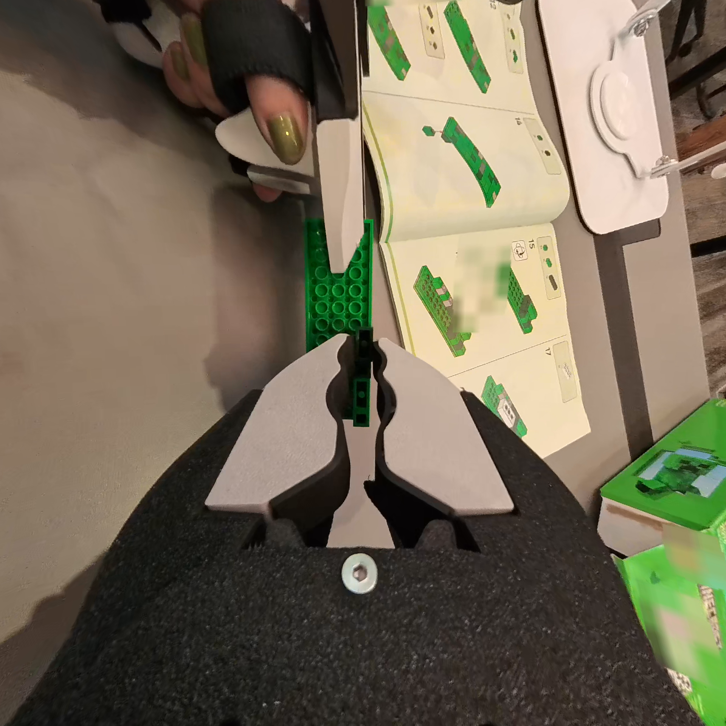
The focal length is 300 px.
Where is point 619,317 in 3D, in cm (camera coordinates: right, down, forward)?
(26.6, -4.7, 31.6)

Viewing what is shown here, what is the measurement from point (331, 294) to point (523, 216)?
192 mm

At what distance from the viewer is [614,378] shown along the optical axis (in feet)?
1.03

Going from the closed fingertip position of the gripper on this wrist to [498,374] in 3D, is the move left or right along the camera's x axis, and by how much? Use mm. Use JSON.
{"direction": "right", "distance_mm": 109}

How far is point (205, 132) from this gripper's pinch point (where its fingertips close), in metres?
0.14

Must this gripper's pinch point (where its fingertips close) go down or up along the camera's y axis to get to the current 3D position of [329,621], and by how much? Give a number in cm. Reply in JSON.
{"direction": "down", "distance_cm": 4.7}

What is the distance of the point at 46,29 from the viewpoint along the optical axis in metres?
0.14

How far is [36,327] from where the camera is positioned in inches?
5.35

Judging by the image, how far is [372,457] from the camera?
0.20 metres

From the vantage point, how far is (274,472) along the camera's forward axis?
2.75 inches

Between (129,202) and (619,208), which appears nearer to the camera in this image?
(129,202)

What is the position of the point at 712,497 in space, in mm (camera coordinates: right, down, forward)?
(290, 112, 252)

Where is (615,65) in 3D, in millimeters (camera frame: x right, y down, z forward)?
(247, -292, 299)

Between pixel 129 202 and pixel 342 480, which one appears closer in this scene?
pixel 342 480

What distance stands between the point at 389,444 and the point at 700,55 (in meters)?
3.17

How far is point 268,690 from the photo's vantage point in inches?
1.51

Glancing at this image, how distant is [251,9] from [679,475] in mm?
435

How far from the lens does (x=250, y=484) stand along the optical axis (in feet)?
0.22

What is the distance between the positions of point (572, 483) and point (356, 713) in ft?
1.06

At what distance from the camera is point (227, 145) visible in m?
0.13

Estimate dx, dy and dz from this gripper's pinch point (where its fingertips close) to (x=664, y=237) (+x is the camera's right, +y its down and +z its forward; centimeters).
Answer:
(34.9, -13.6, 20.9)

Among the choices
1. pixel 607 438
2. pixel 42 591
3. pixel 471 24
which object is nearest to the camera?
pixel 42 591

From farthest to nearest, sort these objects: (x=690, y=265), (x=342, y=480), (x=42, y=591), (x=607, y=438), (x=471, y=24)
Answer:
(x=690, y=265), (x=607, y=438), (x=471, y=24), (x=42, y=591), (x=342, y=480)

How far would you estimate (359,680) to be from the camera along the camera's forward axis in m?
0.04

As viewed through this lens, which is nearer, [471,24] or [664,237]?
[471,24]

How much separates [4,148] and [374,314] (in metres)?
0.19

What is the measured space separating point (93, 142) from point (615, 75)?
1.431 feet
